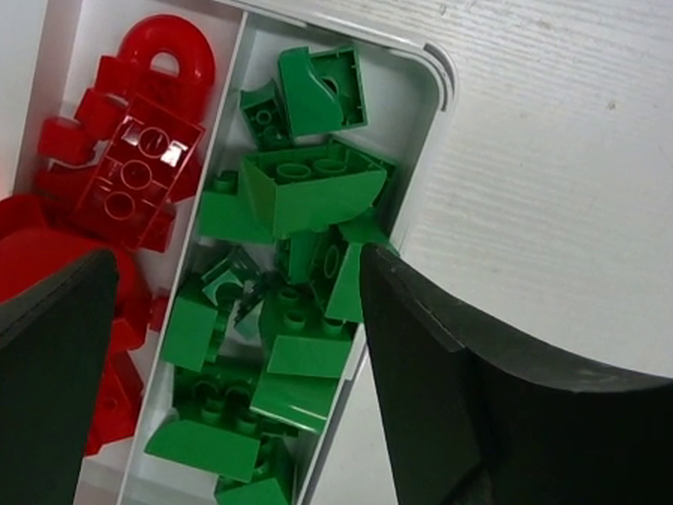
From the jaws, how far left or right is the green brick seen at <306, 343>?
A. right by 2.5 cm B. left by 2.5 cm
A
What's the approach distance from the fingertips to the green brick seen at <306, 343>?
A. 2.0 cm B. 3.9 cm
A
